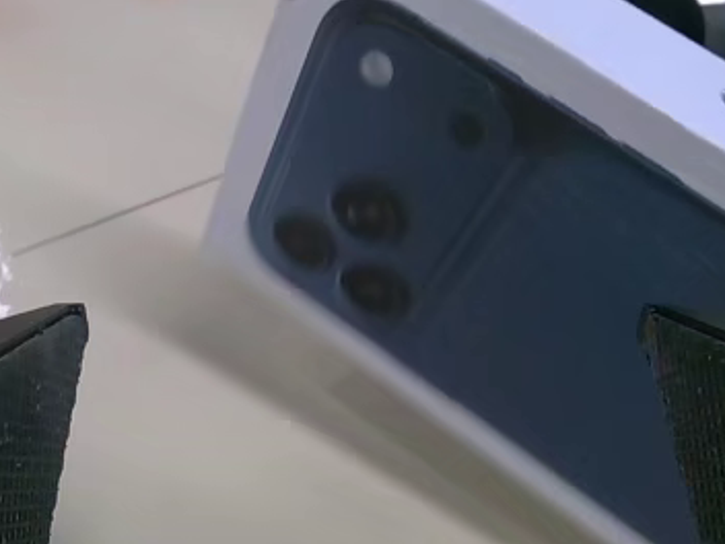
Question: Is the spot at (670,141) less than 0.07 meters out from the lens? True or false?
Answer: false

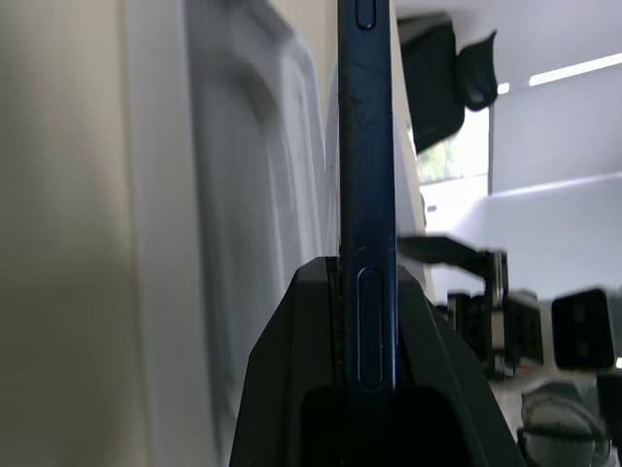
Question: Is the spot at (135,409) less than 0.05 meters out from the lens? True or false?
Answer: false

